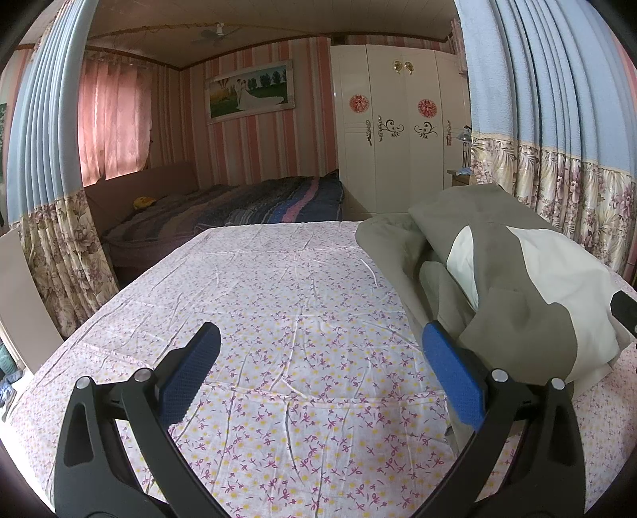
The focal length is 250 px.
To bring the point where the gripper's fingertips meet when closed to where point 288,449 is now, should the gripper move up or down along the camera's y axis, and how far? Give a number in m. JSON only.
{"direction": "down", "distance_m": 0.098}

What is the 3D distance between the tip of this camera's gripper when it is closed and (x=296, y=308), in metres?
0.17

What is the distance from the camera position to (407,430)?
5.29 inches

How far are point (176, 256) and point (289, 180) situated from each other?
263.3cm

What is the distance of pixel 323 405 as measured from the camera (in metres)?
0.17

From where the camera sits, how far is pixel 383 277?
0.35 metres

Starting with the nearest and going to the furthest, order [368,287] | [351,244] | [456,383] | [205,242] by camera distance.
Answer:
[456,383] < [368,287] < [351,244] < [205,242]

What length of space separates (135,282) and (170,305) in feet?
0.51

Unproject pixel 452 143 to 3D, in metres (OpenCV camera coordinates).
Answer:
(1.492, -1.257, 2.255)

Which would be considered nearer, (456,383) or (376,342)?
(456,383)

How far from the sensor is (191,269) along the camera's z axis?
403mm

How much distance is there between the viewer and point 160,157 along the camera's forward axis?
2.59 metres

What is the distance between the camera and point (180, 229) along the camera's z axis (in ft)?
4.95

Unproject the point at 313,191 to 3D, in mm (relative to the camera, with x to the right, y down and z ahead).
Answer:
(-43, -561, 2105)

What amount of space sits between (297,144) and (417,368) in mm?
3254

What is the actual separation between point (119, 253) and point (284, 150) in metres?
2.38

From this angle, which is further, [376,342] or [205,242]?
[205,242]

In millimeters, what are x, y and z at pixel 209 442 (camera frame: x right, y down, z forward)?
(-80, 138, 128)

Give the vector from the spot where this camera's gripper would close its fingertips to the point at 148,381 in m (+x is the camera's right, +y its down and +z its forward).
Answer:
(-0.054, 0.005, -0.074)

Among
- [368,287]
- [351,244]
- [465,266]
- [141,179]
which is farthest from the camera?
[141,179]

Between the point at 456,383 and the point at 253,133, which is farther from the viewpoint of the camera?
the point at 253,133

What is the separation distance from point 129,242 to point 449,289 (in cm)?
212.5

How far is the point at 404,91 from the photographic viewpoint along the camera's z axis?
6.914 ft

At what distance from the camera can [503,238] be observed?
19.5cm

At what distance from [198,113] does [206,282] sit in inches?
144.58

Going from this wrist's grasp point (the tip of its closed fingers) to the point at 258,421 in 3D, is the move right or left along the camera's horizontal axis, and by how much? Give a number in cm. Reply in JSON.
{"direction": "left", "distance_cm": 4.6}

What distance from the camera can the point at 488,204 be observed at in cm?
25.9
